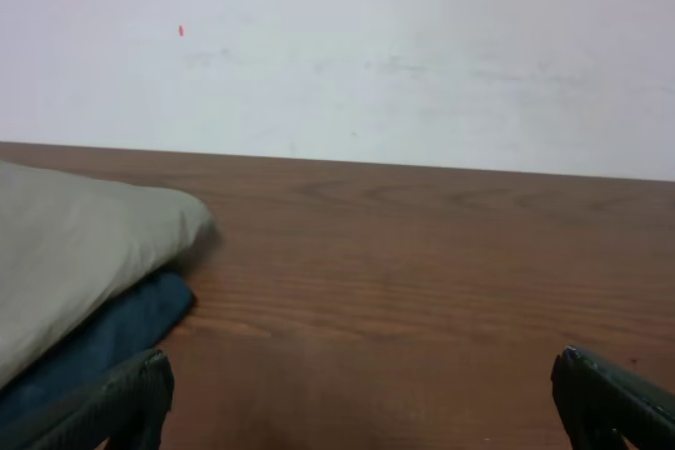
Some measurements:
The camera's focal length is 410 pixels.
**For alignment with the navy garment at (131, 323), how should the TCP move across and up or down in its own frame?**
Left: 16.1 cm / down: 11.2 cm.

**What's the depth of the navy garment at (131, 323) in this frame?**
28.0 cm.

